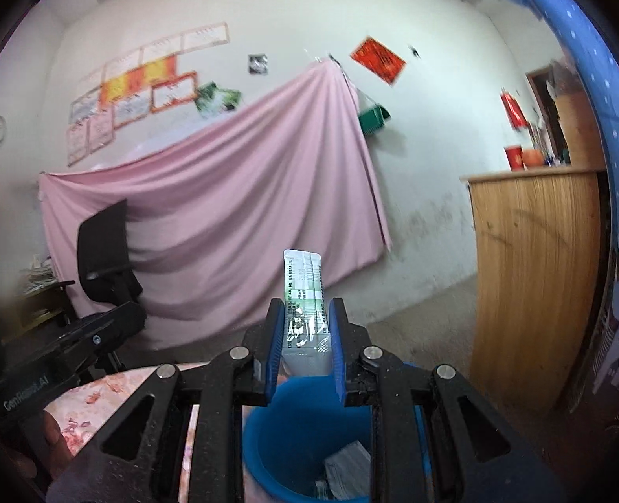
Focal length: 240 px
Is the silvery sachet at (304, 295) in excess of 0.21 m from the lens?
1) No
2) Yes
1) No

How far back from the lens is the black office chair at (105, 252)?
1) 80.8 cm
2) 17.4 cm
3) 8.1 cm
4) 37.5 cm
1) 80.8 cm

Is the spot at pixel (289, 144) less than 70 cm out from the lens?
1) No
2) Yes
1) No

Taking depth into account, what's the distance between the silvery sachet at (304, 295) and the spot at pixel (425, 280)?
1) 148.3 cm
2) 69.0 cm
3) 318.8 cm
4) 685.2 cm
1) 148.3 cm

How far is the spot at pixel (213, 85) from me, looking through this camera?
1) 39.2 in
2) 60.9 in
1) 39.2 in

